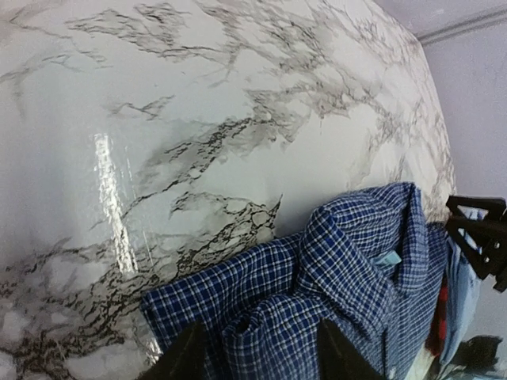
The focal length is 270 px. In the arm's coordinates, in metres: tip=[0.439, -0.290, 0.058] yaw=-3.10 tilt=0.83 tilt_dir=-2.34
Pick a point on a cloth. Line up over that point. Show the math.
Cloth: at (261, 302)
Spot straight below the gripper: (229, 318)
Offset right in the image ≈ 0.019 m
Offset up in the image ≈ 0.004 m
Image right, in the arm's axes = (cos(yaw), sin(yaw)) = (cos(-3.10), sin(-3.10)) = (-0.999, -0.042)
Image up, in the arm's axes = (-sin(yaw), cos(yaw)) = (0.042, -0.999)
Move = offset right × image right + offset up × image up = 0.019 × (-0.999, -0.042) + 0.004 × (0.042, -0.999) = (-0.019, -0.005) m
Target = tip + move = (0.439, -0.290) + (-0.019, -0.005) = (0.420, -0.295) m
Distance to move = √((-0.019)² + (-0.005)²) = 0.01965 m
Lined up already (within 0.02 m)? 0.01965 < 0.02, so yes
